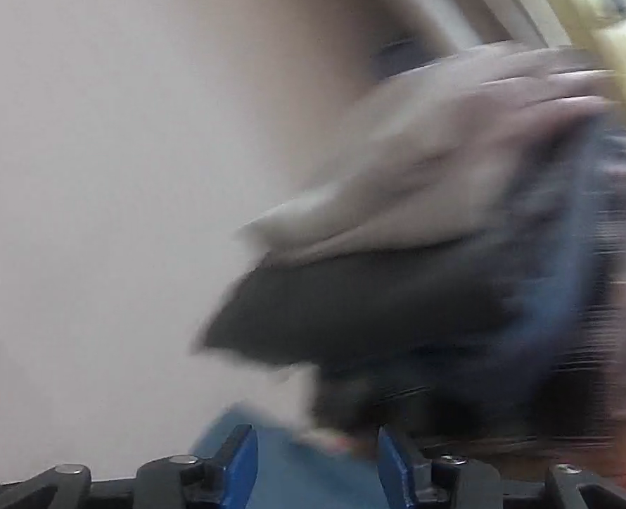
depth of the spot at (617, 368) ... 20.1 centimeters
lens-to-spot at (192, 485) distance ... 9.2 centimeters
the spot at (285, 139) to the spot at (531, 434) straight line ... 101.7 centimeters
camera depth of the spot at (130, 141) ... 99.6 centimeters
viewer distance to the spot at (194, 65) ... 107.5 centimeters
est. distance the spot at (194, 65) to the spot at (617, 368) ... 106.3 centimeters
more distant: the spot at (97, 492) or the spot at (531, 434) ... the spot at (531, 434)
